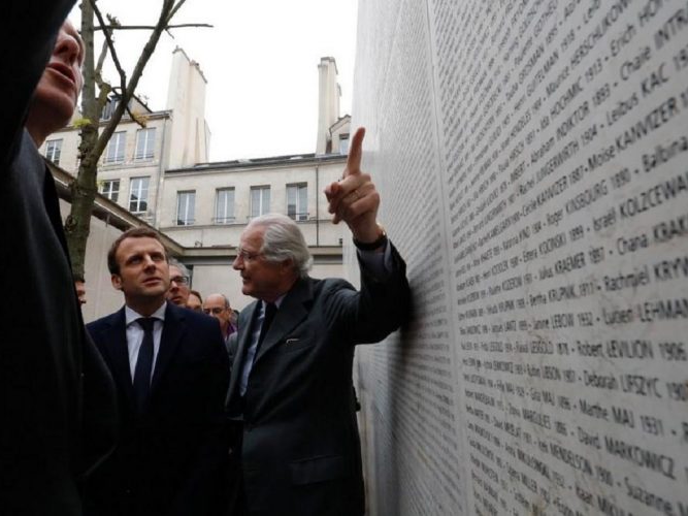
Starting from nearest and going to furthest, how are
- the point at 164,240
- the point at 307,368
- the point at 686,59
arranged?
the point at 686,59 → the point at 307,368 → the point at 164,240

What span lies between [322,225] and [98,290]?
39.2ft

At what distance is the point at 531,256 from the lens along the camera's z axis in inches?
23.7

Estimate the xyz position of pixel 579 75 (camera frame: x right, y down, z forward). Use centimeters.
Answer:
(27, -21, 48)

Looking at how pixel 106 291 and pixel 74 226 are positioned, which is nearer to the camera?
pixel 74 226

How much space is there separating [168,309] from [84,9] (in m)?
3.21

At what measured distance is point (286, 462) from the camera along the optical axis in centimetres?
166

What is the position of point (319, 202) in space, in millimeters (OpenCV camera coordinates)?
(-1127, -2555, 19881)

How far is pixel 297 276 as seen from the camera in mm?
2205

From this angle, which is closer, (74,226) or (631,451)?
(631,451)

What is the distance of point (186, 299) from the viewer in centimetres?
468

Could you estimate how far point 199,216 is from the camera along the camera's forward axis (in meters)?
20.7

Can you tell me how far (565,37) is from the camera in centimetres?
51

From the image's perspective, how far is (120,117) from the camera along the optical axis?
350 centimetres

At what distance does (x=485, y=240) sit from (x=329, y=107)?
2392 centimetres

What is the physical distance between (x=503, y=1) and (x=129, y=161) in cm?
2467

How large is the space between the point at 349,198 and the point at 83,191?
288 cm

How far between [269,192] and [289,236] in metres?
19.0

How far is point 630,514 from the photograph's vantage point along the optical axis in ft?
1.35

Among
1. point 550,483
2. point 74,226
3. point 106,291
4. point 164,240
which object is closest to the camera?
point 550,483

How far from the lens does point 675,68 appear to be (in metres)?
0.35

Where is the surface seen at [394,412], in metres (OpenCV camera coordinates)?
(0.23, 0.70, 1.93)

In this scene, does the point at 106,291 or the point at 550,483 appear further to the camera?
the point at 106,291
